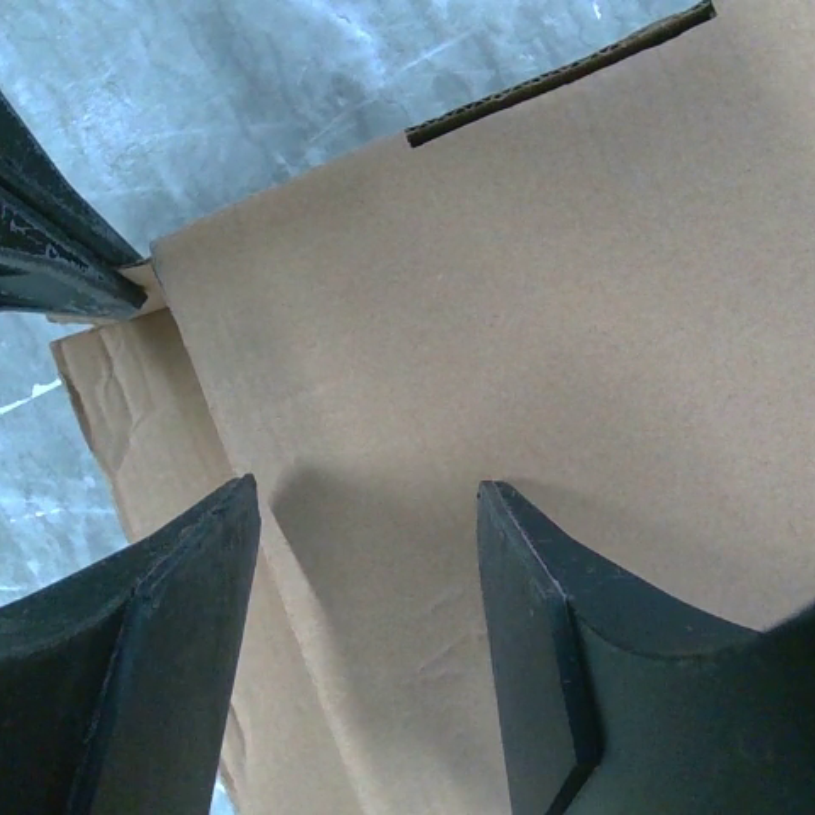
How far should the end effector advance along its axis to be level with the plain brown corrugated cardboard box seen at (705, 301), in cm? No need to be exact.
2 cm.

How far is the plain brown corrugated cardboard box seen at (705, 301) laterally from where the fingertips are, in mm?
Right by 63 mm.

